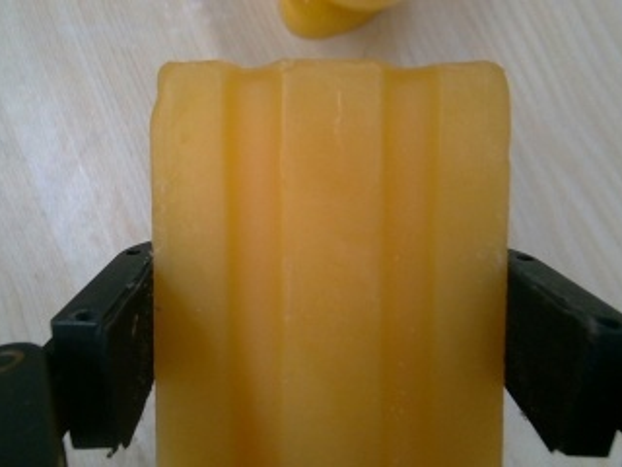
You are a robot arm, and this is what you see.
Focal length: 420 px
the point at (442, 325) distance from viewpoint ... 8.0 cm
the point at (247, 283) depth (from camera) ... 7.7 cm
depth to the point at (63, 76) ... 15.6 cm
farther from camera (the point at (446, 333) vs the point at (144, 215)) ... The point at (144, 215)
the point at (160, 298) range from camera ... 7.8 cm
camera-to-point at (175, 94) distance ... 7.6 cm
the point at (446, 333)–the point at (160, 298) distance ... 5.4 cm
